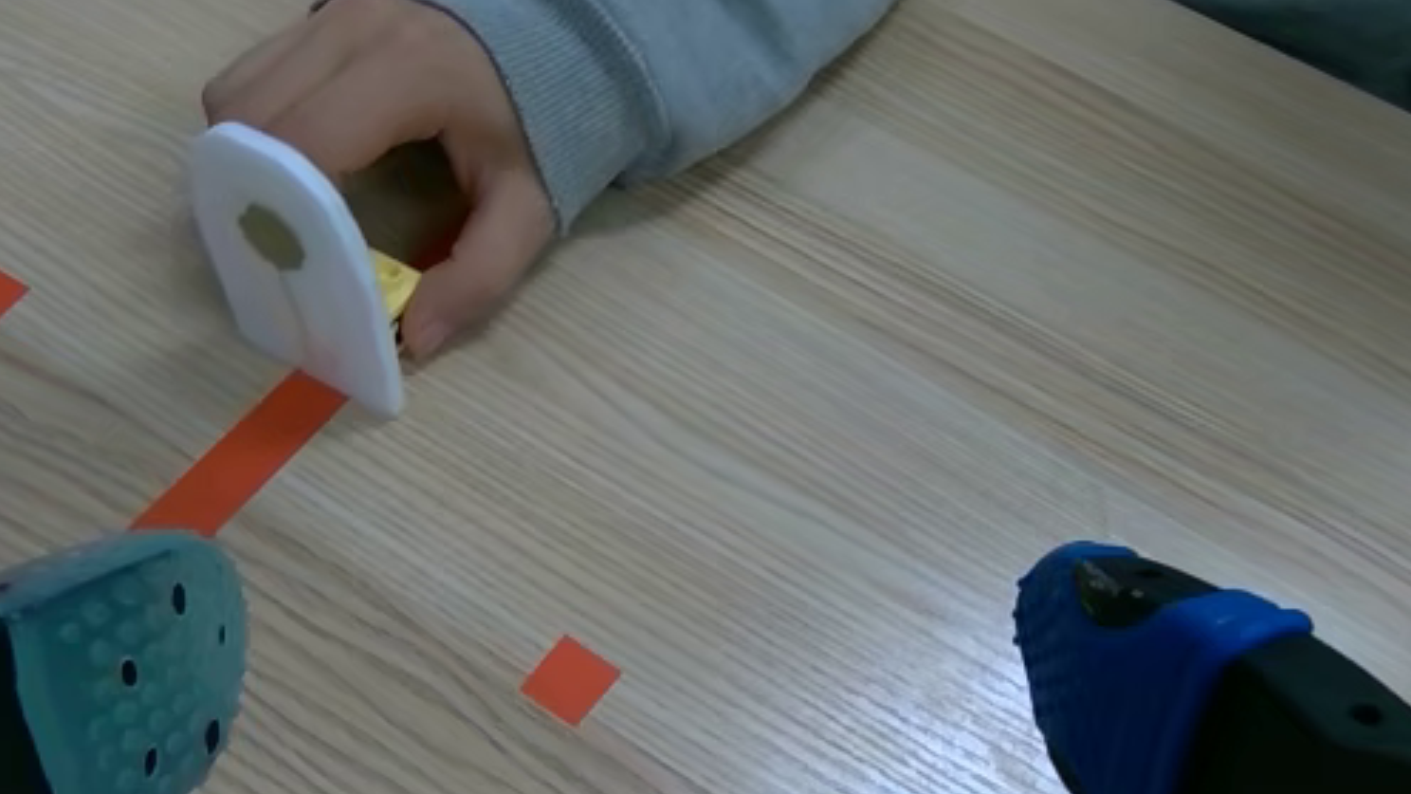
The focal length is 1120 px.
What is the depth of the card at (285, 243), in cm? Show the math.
Actual size ≈ 8.5 cm
Edges: (235, 123), (351, 399)
Apparent size = sqrt((351 - 235)^2 + (399 - 123)^2) = 299 px
Distance from the camera = focal length * actual size / apparent size = 1120 * 8.5 / 299 = 31.8 cm
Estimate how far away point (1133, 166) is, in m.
0.43
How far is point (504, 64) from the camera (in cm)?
31.9
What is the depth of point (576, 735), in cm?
29.6
